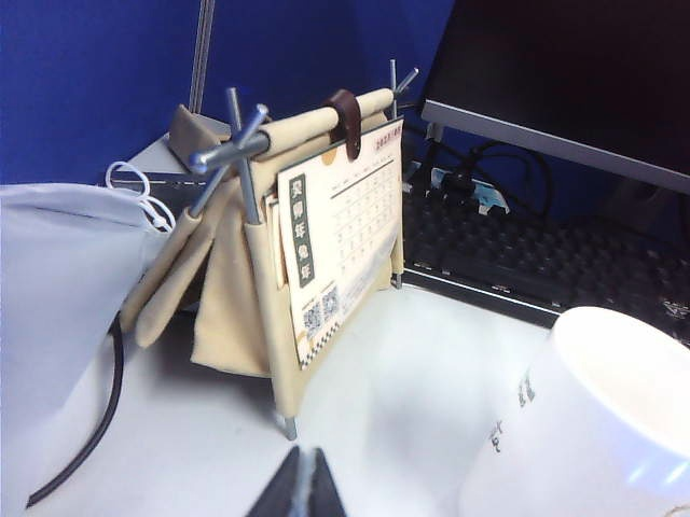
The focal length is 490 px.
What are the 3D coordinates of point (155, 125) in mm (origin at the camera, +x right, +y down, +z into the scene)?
(-206, -140, 510)

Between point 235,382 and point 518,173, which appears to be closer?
point 235,382

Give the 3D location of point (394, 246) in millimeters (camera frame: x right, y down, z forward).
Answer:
(33, -11, 405)

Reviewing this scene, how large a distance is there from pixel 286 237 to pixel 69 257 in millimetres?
138

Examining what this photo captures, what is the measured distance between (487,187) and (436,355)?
30.9cm

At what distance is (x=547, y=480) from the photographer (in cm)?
20.3

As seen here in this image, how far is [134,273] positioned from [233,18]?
1.264ft

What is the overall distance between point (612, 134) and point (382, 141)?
0.717ft

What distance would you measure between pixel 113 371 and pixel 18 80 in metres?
0.18

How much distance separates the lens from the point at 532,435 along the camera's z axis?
0.21 metres

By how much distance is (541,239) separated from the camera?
0.49m

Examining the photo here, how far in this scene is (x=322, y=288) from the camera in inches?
11.23

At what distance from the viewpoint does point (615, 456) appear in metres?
0.18

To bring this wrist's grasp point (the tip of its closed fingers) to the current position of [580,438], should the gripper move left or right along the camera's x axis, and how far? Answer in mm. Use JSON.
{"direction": "right", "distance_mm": 95}

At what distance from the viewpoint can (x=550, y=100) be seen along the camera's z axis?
1.310 ft

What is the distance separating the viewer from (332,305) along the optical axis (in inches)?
11.79

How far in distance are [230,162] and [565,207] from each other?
20.01 inches

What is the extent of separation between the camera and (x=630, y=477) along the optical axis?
0.585ft

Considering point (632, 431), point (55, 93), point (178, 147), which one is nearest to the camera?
point (632, 431)

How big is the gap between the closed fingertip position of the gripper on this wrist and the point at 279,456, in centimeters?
18.0

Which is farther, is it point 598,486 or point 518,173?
point 518,173

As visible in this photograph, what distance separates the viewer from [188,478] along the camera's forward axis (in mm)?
235

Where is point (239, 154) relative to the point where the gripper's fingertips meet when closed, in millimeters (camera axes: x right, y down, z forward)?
(-37, -81, 104)

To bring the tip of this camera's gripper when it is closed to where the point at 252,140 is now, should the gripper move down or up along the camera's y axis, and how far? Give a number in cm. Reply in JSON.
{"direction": "up", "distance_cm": 8.8}

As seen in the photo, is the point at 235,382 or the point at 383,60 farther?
the point at 383,60

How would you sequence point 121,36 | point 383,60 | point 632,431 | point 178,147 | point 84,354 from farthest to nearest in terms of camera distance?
1. point 383,60
2. point 178,147
3. point 121,36
4. point 84,354
5. point 632,431

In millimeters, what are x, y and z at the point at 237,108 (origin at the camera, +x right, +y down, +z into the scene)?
(-48, -63, 204)
